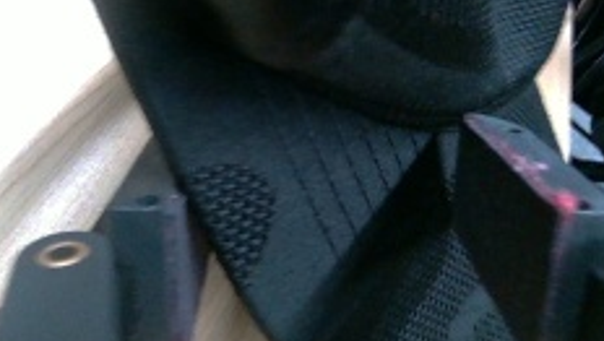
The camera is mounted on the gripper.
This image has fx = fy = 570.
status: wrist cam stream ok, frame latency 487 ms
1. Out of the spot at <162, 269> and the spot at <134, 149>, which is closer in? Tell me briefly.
That's the spot at <162, 269>.
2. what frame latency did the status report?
487 ms
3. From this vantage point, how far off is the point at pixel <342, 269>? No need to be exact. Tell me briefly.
12 centimetres, roughly.
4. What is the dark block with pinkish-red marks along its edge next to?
It's right next to the black stitched fabric.
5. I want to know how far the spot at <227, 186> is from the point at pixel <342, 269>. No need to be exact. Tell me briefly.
Approximately 3 centimetres.
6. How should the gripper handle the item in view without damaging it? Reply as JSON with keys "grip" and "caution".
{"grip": "pinch a fold of the fabric with light, steady force", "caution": "it's soft and can shift or snag, so lift slowly"}
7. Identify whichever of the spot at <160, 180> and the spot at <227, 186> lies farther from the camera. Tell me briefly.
The spot at <227, 186> is deeper.
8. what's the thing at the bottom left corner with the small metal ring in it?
It looks like a dark gripper finger with a brass-coloured ring set in it.
